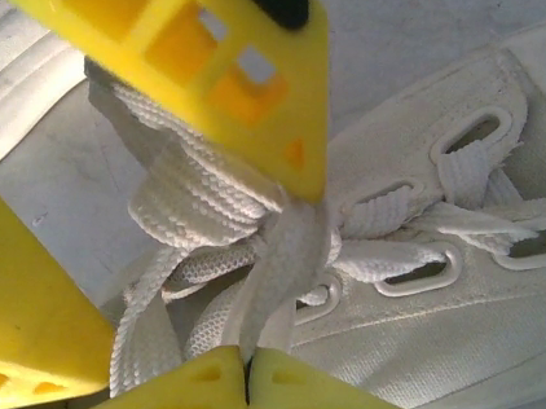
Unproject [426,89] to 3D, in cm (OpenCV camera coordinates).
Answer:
(4.8, -3.6, 16.1)

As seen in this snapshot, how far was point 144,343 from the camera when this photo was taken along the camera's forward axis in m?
0.11

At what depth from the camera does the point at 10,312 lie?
0.11 m

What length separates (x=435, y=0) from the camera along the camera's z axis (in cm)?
21.3

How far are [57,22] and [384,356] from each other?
112 mm

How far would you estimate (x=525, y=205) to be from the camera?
0.13 meters

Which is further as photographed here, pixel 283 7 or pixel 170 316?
pixel 170 316

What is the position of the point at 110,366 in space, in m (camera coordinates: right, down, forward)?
(-0.038, 0.038, 0.117)

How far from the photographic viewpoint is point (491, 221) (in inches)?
5.11

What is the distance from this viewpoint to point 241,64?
0.08m

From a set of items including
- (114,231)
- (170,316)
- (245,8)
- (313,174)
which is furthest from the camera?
(114,231)

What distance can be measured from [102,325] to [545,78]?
134mm

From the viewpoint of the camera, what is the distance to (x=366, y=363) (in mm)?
135

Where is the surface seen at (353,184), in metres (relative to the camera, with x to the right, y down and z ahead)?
(0.024, -0.006, 0.151)

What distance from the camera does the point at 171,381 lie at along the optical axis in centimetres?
7.8

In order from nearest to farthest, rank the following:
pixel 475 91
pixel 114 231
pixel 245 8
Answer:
pixel 245 8 < pixel 475 91 < pixel 114 231

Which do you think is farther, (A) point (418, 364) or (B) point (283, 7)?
(A) point (418, 364)

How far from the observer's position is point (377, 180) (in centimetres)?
14.9

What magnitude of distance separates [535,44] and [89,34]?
13.0 centimetres

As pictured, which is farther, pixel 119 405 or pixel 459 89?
pixel 459 89

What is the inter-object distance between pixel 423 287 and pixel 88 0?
0.349 ft

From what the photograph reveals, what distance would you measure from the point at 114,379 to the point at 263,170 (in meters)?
0.06

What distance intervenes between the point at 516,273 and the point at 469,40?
10.9 centimetres
